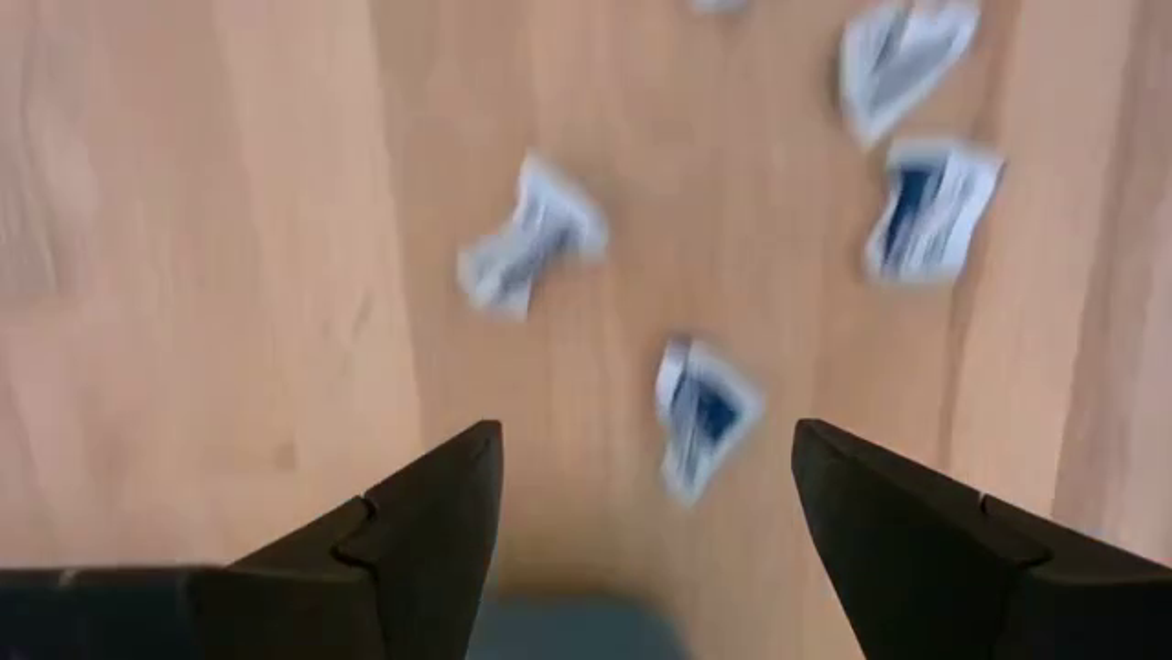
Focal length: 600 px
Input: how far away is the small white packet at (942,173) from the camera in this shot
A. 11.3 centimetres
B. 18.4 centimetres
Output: B
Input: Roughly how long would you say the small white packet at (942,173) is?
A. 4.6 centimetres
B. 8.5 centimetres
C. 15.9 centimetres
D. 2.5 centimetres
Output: A
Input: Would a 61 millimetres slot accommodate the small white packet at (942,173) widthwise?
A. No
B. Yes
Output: B
